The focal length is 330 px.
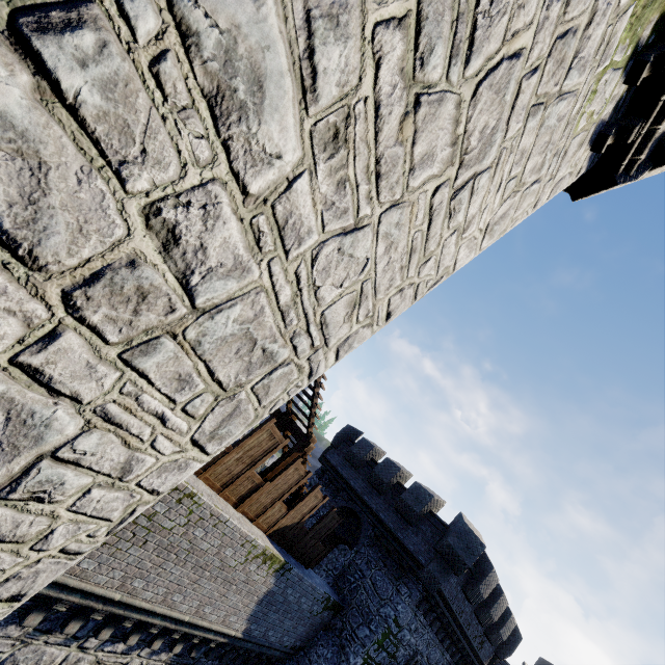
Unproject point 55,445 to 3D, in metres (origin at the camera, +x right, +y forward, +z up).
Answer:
(-2.04, 2.46, -0.83)

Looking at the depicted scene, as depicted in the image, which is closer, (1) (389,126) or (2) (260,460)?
(1) (389,126)

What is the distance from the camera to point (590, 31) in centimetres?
372

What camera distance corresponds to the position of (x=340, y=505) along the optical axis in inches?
782

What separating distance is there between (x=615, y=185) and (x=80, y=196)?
8708 millimetres

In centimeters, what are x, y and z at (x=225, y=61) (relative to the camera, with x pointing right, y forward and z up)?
(-56, 173, 141)

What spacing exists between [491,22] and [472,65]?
0.30 metres

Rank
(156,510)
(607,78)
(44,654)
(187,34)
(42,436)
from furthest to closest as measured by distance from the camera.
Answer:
(44,654) → (156,510) → (607,78) → (42,436) → (187,34)

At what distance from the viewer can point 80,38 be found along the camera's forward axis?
1.37m

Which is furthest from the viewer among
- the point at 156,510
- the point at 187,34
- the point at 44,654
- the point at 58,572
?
the point at 44,654

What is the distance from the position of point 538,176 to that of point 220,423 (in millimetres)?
5791

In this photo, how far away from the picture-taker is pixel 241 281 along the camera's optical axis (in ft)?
8.71

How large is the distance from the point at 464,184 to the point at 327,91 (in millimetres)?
2376

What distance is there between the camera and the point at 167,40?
154 cm

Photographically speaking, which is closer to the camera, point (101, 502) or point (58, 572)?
point (101, 502)

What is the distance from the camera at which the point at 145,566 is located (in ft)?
23.7

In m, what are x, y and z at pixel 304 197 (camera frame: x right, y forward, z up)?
(-0.21, 2.57, 1.04)

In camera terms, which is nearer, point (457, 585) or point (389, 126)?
point (389, 126)

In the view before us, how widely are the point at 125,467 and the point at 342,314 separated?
8.64ft

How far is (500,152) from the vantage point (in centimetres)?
401

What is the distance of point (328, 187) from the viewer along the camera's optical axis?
8.73 feet

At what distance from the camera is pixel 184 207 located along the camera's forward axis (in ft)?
6.68

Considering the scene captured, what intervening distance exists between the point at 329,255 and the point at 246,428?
2341 mm
